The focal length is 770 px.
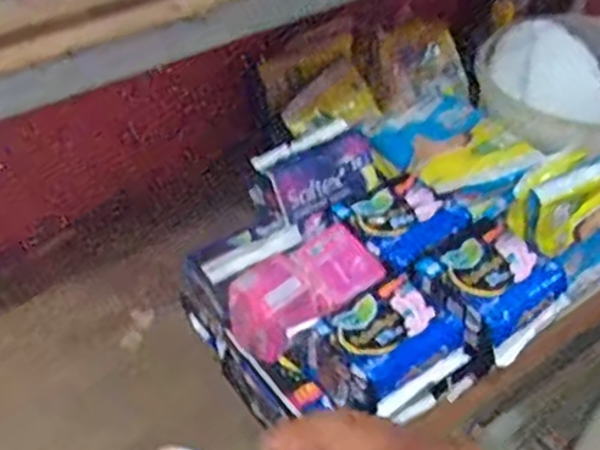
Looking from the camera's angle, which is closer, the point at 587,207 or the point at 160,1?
the point at 160,1

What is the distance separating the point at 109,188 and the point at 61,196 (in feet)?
0.176

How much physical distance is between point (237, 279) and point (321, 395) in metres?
0.144

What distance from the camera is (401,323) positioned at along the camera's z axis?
727 millimetres

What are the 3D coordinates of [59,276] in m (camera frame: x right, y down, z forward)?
(-0.277, 0.060, 0.889)

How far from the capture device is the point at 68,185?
0.887 metres

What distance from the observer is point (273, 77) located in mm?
936

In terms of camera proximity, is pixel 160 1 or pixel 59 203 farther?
pixel 59 203

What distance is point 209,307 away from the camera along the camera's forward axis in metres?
0.845

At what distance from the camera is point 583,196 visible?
30.86 inches

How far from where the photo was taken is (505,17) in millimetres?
1031

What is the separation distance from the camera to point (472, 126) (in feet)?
3.120

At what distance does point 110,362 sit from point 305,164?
0.316 m

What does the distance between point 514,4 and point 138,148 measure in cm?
51.5

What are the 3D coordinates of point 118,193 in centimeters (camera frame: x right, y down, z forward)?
(-21.0, -3.5, 90.3)

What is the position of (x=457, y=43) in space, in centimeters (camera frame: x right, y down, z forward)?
(21.0, -23.9, 105.1)

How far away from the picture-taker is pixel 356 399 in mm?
718

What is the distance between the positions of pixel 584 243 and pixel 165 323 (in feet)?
1.609

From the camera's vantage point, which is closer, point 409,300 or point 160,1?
point 160,1

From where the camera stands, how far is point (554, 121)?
36.08 inches

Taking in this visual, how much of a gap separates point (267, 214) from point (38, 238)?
262 mm

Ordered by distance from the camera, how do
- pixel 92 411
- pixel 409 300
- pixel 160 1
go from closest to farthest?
pixel 160 1 → pixel 409 300 → pixel 92 411

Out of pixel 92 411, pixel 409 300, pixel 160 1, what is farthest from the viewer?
pixel 92 411
